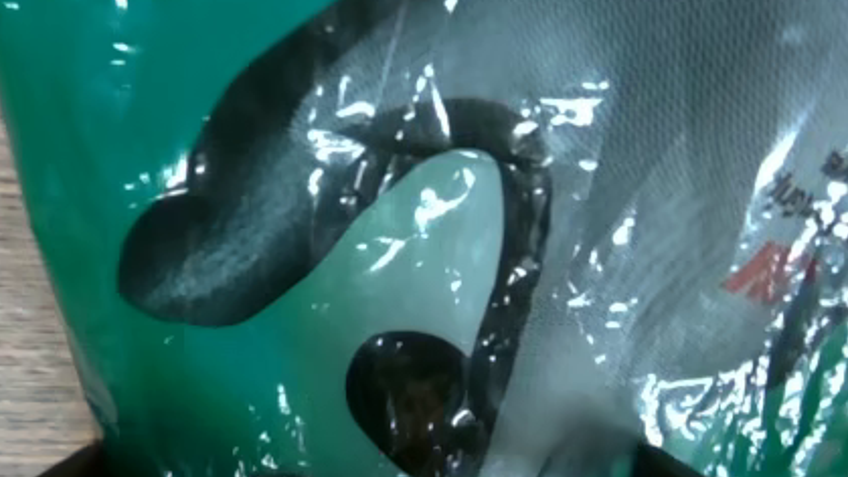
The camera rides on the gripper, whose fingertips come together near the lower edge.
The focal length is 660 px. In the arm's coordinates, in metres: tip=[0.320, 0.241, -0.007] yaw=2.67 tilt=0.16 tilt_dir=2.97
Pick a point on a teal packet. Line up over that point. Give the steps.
Teal packet: at (521, 162)
Spot straight below the gripper: (370, 475)
Gap right in the picture: about 0.018 m
Gap up in the picture: about 0.046 m
Picture right, in the arm's axes = (cos(yaw), sin(yaw)) = (cos(2.67), sin(2.67)) = (-0.891, 0.454)
Picture up, in the arm's axes = (-sin(yaw), cos(yaw)) = (-0.454, -0.891)
Move = gap right * picture right + gap up * picture up = 0.018 * (-0.891, 0.454) + 0.046 * (-0.454, -0.891) = (-0.037, -0.033) m
New position = tip + move = (0.320, 0.241) + (-0.037, -0.033) = (0.283, 0.208) m
Distance to move = sqrt((-0.037)^2 + (-0.033)^2) = 0.050 m
Lined up already (within 0.02 m)? 0.050 >= 0.02, so no
